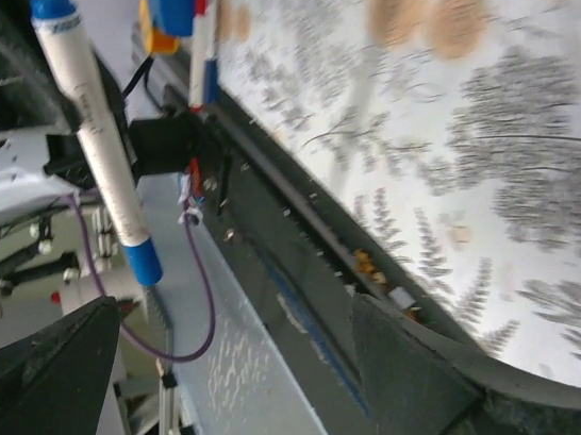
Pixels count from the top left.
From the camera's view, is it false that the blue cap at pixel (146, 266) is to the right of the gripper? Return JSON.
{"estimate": "yes"}
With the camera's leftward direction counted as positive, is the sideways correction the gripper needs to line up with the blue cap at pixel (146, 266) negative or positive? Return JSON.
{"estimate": "positive"}
